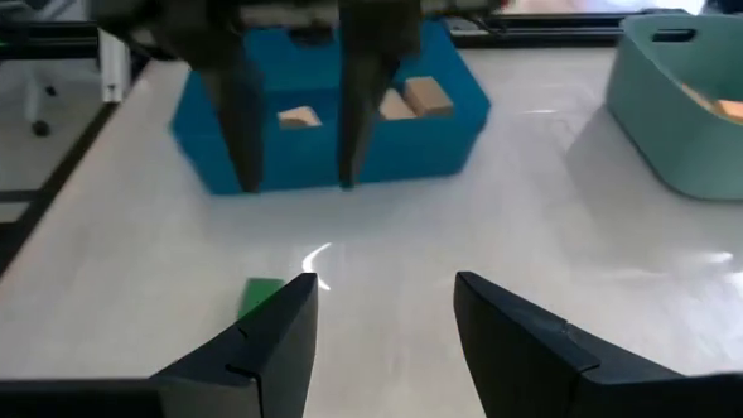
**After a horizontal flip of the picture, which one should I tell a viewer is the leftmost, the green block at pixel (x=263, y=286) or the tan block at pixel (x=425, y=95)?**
the tan block

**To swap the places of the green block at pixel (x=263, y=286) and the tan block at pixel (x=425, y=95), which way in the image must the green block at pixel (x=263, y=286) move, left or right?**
right

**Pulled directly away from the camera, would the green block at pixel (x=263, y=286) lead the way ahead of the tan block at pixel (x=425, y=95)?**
no

